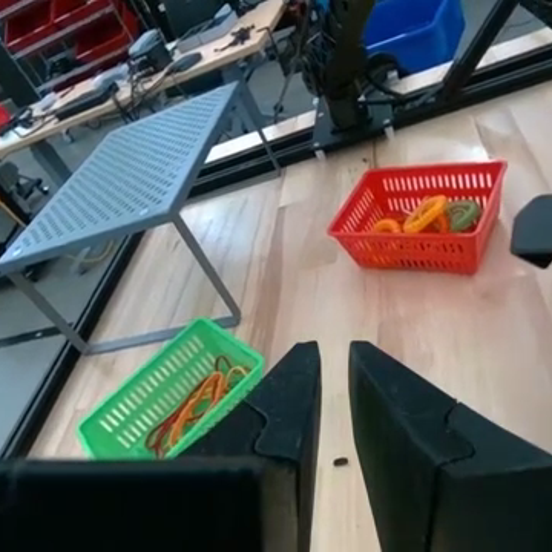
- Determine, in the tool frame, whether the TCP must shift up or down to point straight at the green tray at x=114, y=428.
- The gripper should go down.
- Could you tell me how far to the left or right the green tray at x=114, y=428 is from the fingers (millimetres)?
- Probably 173 millimetres left.
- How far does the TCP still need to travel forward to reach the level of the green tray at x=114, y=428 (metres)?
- Still 0.284 metres.
